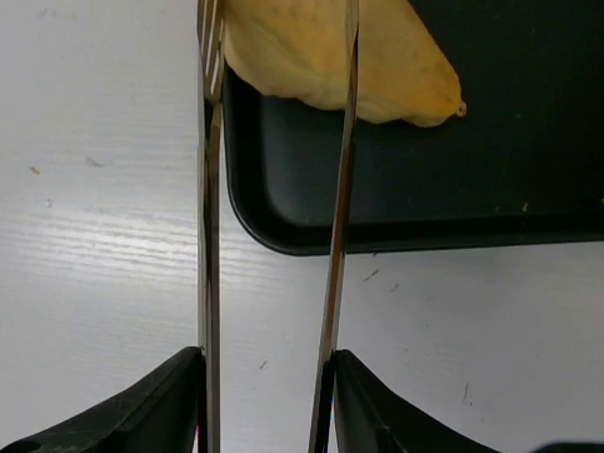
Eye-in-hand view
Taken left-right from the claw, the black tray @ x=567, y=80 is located 14.9cm right.
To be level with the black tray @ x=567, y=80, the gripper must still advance 16.4cm.
